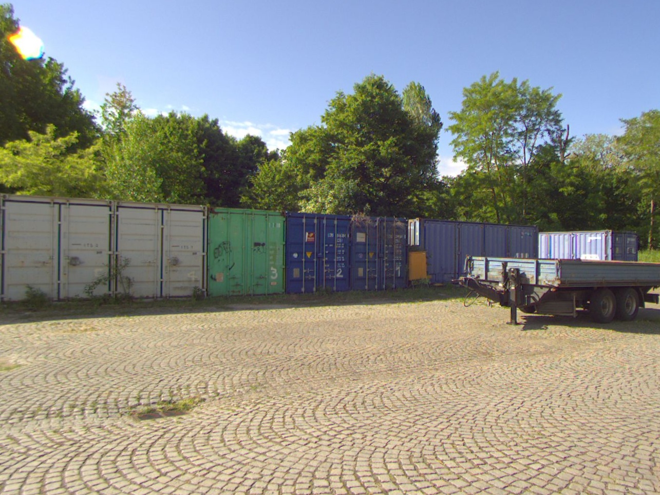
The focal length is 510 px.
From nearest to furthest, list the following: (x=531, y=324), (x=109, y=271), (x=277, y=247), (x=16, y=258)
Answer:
(x=531, y=324) → (x=16, y=258) → (x=109, y=271) → (x=277, y=247)

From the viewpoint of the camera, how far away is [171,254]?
44.9 ft

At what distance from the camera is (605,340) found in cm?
875

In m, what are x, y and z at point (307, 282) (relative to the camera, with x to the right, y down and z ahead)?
(-0.72, 1.08, 16.09)

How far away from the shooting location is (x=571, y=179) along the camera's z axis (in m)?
42.5

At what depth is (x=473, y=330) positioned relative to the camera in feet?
31.5

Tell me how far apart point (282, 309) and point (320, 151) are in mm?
27050

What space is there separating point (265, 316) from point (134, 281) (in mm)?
4727

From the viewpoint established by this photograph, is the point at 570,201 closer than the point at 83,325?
No

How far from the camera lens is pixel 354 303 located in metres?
13.1

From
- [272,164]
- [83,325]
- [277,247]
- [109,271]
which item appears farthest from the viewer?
[272,164]

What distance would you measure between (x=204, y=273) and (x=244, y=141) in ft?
176

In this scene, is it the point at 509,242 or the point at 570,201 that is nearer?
the point at 509,242

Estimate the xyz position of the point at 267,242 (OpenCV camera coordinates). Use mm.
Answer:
(-1885, -162, 15259)

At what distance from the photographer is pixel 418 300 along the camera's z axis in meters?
14.0

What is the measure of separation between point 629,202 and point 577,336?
6886 cm

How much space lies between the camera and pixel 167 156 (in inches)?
1365

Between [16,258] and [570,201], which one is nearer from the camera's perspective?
[16,258]

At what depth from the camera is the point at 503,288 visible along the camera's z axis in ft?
37.1

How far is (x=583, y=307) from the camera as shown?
13322mm

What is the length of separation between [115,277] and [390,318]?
7.21 meters

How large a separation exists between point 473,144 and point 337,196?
13.5 metres

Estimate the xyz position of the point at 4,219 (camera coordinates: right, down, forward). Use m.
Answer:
(-7.52, -0.63, 11.72)
